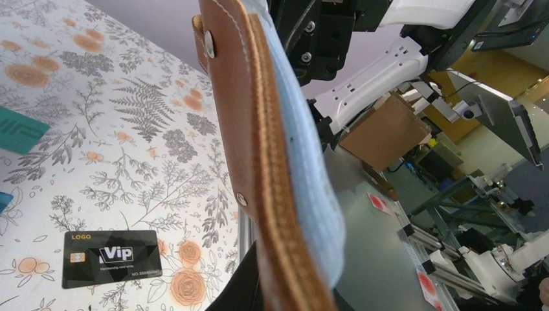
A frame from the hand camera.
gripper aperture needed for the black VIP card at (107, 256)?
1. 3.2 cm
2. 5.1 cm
2

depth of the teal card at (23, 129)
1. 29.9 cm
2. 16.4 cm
1

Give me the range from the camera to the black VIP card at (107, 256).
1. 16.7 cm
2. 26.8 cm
2

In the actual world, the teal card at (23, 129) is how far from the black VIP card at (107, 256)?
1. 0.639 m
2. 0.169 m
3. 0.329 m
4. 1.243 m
2

